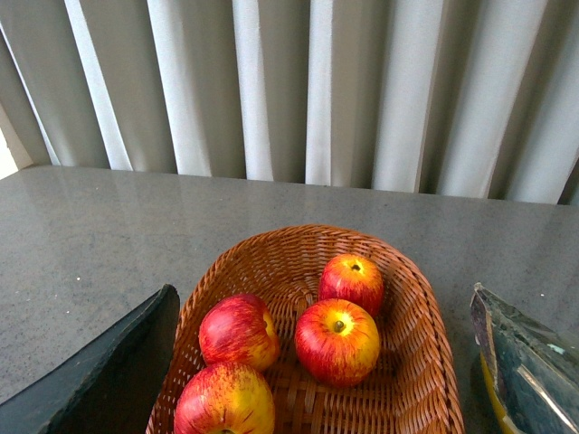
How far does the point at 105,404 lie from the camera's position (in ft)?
0.220

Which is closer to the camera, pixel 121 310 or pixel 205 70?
pixel 121 310

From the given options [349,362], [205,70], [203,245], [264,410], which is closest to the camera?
[264,410]

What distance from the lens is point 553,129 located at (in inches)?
23.07

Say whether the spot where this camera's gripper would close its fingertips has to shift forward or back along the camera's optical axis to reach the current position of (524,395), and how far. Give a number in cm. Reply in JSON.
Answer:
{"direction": "back", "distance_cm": 2.4}

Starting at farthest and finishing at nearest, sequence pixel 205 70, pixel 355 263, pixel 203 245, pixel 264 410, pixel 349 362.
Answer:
1. pixel 205 70
2. pixel 203 245
3. pixel 355 263
4. pixel 349 362
5. pixel 264 410

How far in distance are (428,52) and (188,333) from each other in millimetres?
514

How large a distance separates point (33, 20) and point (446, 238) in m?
0.796

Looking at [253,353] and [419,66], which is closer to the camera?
[253,353]

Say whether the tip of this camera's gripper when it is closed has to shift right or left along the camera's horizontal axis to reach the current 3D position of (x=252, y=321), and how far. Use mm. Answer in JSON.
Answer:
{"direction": "left", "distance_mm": 39}

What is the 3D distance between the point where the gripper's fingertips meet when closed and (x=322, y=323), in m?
0.221

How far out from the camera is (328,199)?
662mm

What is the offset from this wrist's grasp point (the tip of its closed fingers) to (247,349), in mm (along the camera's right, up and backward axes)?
(-43, -84, -196)

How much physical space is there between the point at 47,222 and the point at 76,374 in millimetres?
658

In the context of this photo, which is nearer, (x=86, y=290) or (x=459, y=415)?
(x=459, y=415)

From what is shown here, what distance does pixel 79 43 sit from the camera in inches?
24.43

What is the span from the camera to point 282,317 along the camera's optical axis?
40.0 centimetres

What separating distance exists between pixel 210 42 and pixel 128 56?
15.7 centimetres

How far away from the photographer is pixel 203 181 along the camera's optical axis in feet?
2.403

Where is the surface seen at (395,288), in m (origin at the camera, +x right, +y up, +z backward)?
(0.115, -0.072, -0.387)

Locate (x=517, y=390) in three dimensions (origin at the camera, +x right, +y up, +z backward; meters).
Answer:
(0.051, -0.038, -0.080)

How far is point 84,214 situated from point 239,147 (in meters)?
0.312

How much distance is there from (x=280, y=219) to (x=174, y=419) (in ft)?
1.215

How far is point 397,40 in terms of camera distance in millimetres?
554

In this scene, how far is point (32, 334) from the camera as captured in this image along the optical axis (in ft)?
1.321

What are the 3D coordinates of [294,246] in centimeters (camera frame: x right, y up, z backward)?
(0.7, -3.1, -45.8)

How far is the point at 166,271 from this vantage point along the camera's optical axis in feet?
1.615
